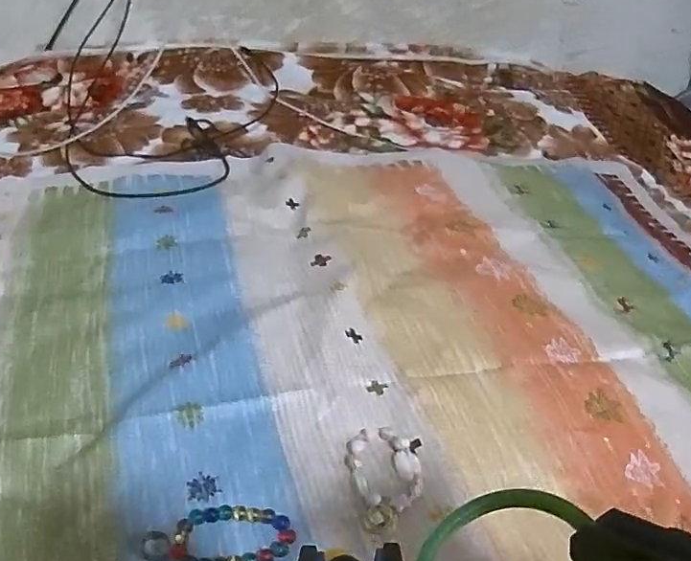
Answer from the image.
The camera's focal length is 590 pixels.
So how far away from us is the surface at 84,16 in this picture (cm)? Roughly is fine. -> approximately 83 centimeters
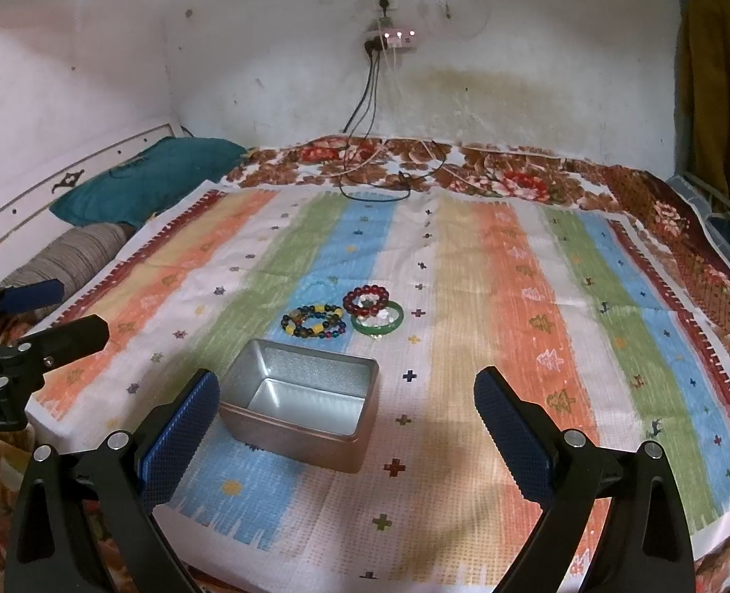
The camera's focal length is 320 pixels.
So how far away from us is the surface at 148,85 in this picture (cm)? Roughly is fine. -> approximately 90 centimeters
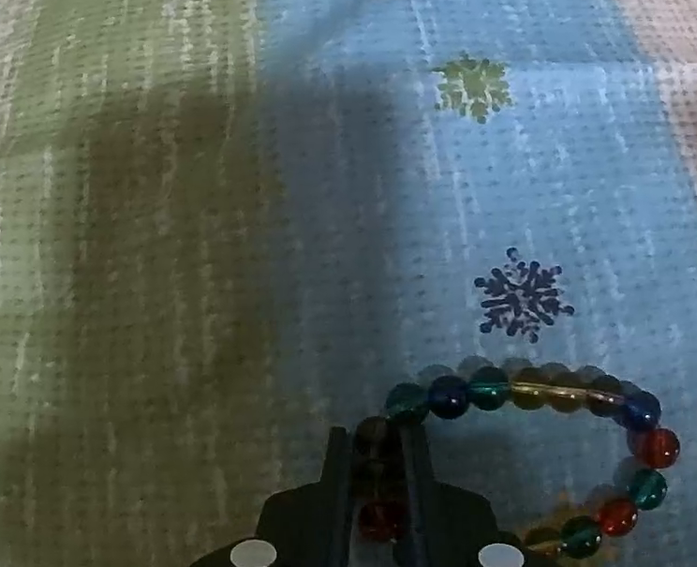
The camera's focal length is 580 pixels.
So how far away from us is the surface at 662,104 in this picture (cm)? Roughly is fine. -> approximately 14 centimeters
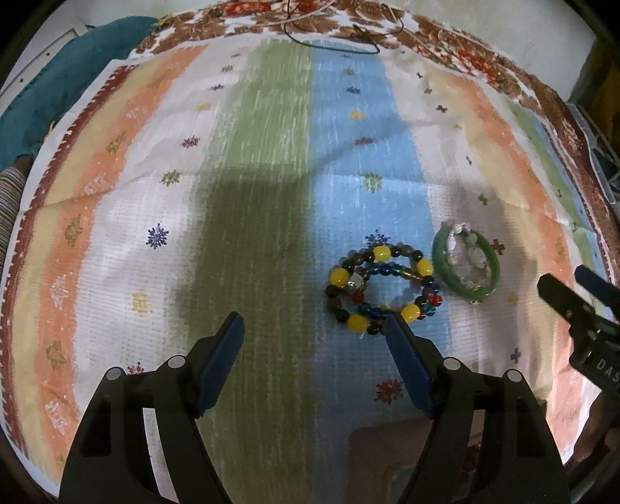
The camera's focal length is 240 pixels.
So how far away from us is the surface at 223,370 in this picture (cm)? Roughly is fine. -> approximately 8 centimeters
